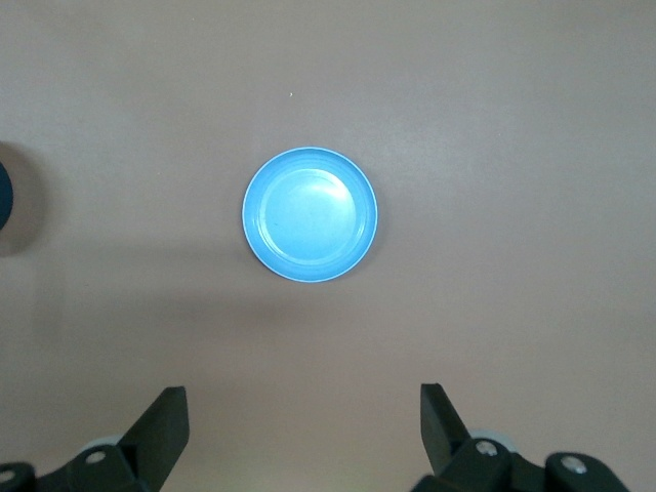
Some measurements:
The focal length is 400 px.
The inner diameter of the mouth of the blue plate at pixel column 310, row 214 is 0.182 metres.
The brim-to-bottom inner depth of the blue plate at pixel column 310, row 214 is 0.015 metres.
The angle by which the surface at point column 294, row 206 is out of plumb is 89 deg.
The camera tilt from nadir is 7 deg.
